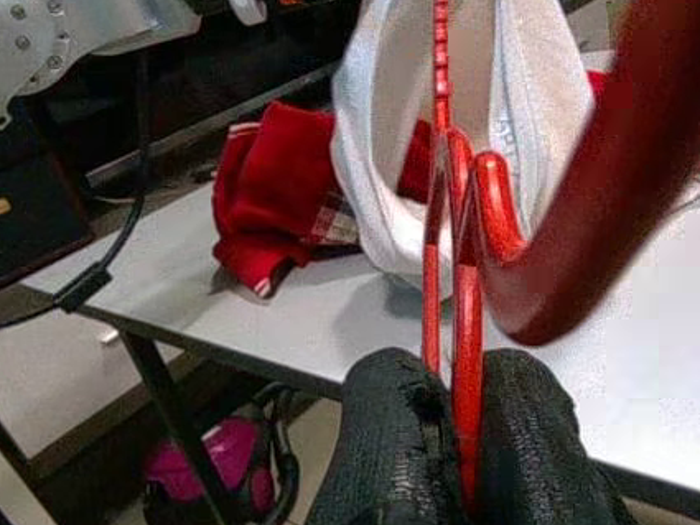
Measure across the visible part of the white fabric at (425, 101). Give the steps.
Physical span ≈ 11.8 cm
Edges: (334, 134), (576, 47)
Span in the image = √((576 - 334)² + (134 - 47)²) = 257 px
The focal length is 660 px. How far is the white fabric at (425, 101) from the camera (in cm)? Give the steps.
Depth = focal length × physical span / span in the image = 660 × 11.8 / 257 = 30.3 cm
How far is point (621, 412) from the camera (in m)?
0.277
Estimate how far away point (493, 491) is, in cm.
6.8
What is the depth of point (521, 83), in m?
0.280
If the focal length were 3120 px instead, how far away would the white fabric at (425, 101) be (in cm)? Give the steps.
Depth = focal length × physical span / span in the image = 3120 × 11.8 / 257 = 143.3 cm
